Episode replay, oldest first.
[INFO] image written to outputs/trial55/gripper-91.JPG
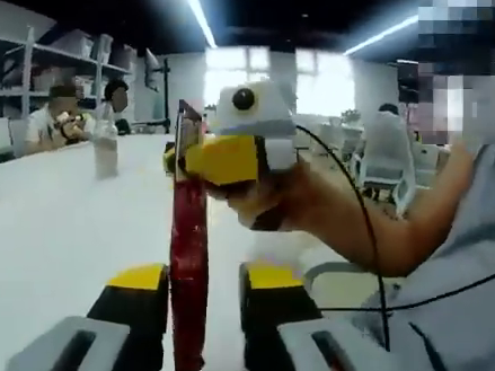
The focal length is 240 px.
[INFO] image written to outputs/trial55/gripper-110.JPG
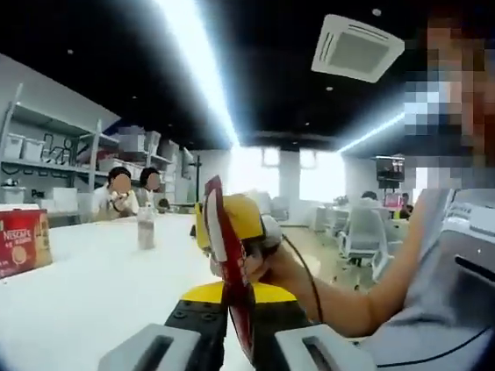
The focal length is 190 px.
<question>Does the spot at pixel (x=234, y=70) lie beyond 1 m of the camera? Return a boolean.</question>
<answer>true</answer>
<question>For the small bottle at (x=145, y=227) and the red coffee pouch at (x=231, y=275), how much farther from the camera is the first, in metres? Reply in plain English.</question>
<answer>My estimate is 0.54 m.</answer>
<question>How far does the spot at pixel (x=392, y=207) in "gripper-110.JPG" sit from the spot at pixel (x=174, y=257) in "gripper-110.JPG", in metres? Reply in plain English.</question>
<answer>2.81 m</answer>
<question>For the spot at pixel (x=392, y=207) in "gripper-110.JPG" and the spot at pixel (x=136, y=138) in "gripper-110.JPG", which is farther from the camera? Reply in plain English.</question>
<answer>The spot at pixel (x=136, y=138) in "gripper-110.JPG" lies farther out.</answer>
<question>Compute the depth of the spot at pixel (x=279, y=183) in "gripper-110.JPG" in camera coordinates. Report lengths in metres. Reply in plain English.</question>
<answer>That's 5.04 m.</answer>
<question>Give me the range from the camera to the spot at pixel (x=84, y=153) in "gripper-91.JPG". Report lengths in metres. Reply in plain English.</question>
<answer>Somewhere near 0.92 m.</answer>
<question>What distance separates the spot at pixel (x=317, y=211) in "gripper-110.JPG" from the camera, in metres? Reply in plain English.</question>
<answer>Roughly 4.77 m.</answer>
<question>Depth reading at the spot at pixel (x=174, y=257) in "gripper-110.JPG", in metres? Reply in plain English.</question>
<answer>I'd estimate 0.58 m.</answer>
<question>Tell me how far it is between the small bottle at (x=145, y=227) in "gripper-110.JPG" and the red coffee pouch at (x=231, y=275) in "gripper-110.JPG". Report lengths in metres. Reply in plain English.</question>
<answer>0.67 m or so.</answer>
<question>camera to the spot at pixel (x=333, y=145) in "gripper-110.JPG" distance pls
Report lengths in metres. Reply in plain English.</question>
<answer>That's 4.78 m.</answer>
